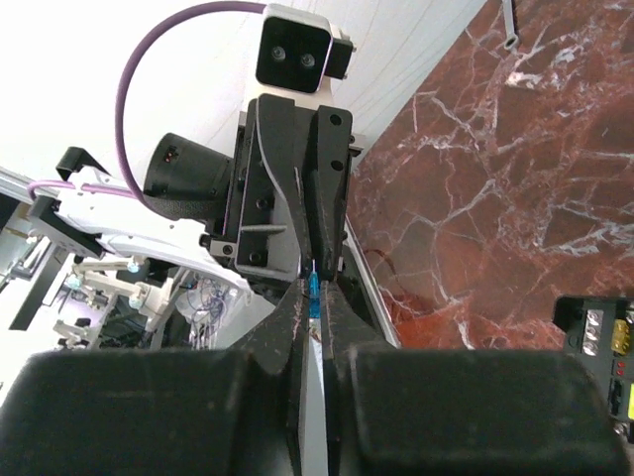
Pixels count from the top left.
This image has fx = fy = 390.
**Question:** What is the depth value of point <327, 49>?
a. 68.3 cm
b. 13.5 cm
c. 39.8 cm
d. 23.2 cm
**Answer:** d.

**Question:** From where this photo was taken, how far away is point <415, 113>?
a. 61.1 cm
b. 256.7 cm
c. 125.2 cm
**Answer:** a.

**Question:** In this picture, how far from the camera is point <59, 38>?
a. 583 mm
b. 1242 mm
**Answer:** a.

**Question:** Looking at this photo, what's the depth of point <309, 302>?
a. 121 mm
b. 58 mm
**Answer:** a.

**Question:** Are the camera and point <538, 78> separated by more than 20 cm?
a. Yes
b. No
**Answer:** a.

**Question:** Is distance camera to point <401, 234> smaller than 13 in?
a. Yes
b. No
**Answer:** b.

